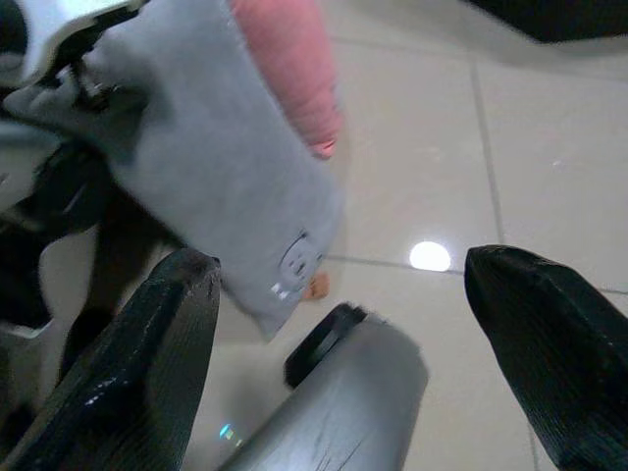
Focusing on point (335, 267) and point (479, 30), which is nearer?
point (335, 267)

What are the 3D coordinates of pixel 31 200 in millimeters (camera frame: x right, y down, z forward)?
(-223, -25, 310)

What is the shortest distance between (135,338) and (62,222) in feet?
1.088

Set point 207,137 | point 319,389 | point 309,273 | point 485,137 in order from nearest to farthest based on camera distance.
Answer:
point 319,389 < point 207,137 < point 309,273 < point 485,137

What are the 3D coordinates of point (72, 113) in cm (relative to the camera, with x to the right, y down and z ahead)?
(-18.3, -9.0, 29.7)

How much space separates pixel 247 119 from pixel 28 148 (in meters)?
0.200

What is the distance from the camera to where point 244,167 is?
429mm

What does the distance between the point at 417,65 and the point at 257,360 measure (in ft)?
2.120

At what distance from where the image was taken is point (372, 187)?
0.683 metres

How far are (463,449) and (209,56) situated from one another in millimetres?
541

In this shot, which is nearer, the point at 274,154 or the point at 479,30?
the point at 274,154

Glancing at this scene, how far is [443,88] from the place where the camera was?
0.786m

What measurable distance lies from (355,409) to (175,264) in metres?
0.110

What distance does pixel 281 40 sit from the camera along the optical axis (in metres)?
0.494

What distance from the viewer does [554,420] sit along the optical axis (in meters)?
0.069

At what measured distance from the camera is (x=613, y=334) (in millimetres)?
60

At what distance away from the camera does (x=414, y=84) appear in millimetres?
786

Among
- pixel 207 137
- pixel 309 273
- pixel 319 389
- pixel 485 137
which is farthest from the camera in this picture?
pixel 485 137

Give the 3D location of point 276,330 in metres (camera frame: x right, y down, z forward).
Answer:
(-0.058, 0.143, 0.582)

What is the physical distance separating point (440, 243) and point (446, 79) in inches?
14.26

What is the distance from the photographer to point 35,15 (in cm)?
20.7

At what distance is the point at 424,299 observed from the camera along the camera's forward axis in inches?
23.90

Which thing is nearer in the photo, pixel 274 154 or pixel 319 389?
pixel 319 389
